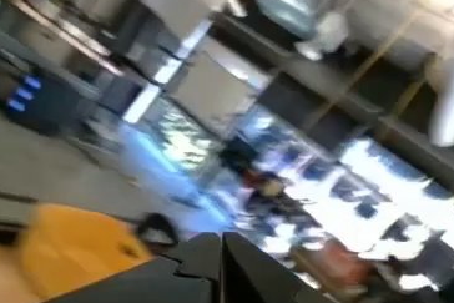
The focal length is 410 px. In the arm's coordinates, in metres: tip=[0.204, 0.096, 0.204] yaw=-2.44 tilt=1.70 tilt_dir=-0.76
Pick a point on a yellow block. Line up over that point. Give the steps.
Yellow block: at (80, 246)
Going straight down, the gripper lands: below the image
Gap right in the image ≈ -0.015 m
Gap up in the image ≈ 0.395 m
Image right, in the arm's axes = (cos(yaw), sin(yaw)) = (cos(-2.44), sin(-2.44)) = (-0.764, -0.645)
Image up, in the arm's axes = (-sin(yaw), cos(yaw)) = (0.645, -0.764)
Move = gap right * image right + gap up * image up = -0.015 * (-0.764, -0.645) + 0.395 * (0.645, -0.764) = (0.266, -0.292) m
Goal = tip + move = (0.204, 0.096) + (0.266, -0.292) = (0.470, -0.196) m
Length of the move = sqrt(0.266^2 + (-0.292)^2) = 0.395 m
Already lined up (within 0.02 m)? 0.395 >= 0.02, so no
